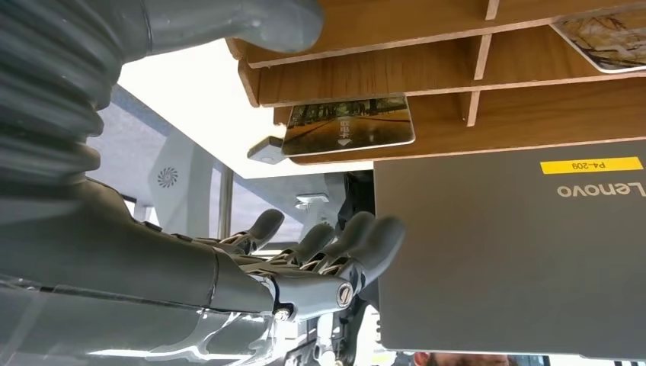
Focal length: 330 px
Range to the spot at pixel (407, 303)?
10.0 inches

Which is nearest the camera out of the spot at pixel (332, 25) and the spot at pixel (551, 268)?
the spot at pixel (332, 25)

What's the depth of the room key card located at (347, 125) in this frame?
5.6 inches

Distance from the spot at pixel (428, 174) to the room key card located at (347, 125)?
7.1 inches

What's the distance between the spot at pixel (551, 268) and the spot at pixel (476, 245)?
2.1 inches

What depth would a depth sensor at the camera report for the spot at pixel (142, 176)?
118.8 inches

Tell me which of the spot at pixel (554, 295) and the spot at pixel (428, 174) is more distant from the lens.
the spot at pixel (428, 174)

